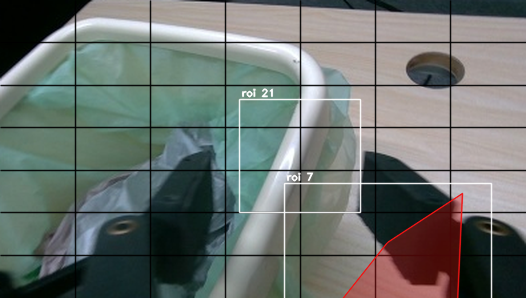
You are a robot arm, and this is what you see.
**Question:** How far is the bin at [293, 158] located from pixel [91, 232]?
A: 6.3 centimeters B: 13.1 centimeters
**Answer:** B

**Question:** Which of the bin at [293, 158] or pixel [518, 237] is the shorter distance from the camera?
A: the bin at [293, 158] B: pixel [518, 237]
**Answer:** B

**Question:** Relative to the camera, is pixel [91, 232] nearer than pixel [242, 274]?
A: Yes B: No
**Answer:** B

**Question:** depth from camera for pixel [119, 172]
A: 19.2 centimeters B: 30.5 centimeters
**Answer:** A

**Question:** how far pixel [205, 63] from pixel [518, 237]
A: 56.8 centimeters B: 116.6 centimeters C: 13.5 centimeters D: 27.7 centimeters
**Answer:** C

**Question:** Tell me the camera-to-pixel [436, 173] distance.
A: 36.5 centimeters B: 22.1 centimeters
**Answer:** B

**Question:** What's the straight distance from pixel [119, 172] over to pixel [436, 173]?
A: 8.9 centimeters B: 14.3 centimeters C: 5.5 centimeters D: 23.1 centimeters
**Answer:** D

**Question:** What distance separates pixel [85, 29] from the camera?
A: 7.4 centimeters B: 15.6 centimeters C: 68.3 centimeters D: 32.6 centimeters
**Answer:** B

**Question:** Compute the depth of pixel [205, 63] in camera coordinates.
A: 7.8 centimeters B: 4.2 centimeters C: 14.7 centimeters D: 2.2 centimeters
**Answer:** C

